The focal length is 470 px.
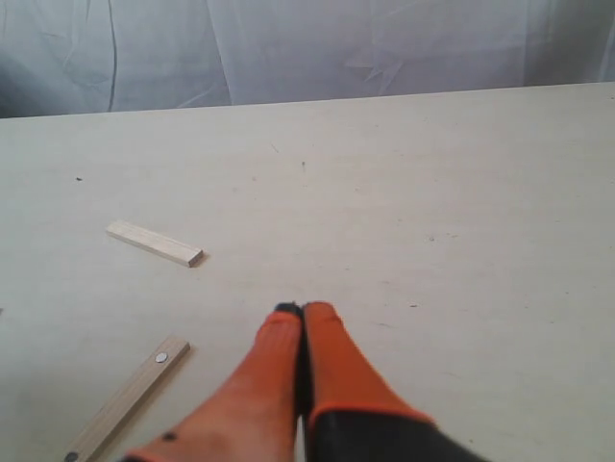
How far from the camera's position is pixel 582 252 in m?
0.374

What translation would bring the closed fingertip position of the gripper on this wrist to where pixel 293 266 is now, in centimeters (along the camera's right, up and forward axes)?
(-1.0, -1.4, 27.6)

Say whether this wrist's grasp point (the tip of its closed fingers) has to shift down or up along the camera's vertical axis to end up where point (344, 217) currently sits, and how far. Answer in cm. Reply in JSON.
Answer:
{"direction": "up", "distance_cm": 2.6}

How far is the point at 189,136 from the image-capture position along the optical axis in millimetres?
620

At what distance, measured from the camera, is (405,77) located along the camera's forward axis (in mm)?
748

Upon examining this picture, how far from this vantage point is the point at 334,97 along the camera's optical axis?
2.567 ft

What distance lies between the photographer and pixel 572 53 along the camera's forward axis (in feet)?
2.324

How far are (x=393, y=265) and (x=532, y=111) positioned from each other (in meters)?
0.322

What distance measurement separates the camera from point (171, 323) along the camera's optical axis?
0.358 meters

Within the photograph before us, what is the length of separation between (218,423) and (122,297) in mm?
350

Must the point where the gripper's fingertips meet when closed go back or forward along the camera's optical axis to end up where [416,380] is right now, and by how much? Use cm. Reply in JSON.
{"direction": "forward", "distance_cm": 17.9}

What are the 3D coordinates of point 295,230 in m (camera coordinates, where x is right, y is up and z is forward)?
(-0.010, -0.018, 0.434)

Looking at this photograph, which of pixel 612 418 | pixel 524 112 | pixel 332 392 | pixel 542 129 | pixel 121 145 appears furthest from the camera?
pixel 121 145

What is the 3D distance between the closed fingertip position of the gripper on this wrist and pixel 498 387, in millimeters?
219

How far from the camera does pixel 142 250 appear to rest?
1.421 feet

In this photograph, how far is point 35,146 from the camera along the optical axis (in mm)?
642

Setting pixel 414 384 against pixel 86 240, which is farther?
pixel 86 240

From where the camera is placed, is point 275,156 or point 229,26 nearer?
point 275,156

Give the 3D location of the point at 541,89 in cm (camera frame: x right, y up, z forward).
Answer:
(30.5, 15.6, 61.9)

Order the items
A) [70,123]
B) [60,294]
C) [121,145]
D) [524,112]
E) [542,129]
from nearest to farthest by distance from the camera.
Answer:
[60,294] < [542,129] < [524,112] < [121,145] < [70,123]

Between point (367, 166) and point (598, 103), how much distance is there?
0.301m

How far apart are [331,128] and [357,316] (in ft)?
1.011

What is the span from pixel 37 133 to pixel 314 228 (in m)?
0.475

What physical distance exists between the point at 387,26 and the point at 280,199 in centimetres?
37.9

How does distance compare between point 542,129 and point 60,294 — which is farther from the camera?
point 542,129

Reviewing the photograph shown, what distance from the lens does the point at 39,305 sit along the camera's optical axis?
390 millimetres

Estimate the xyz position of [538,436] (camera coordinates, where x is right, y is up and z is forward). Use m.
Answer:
(0.128, -0.124, 0.264)
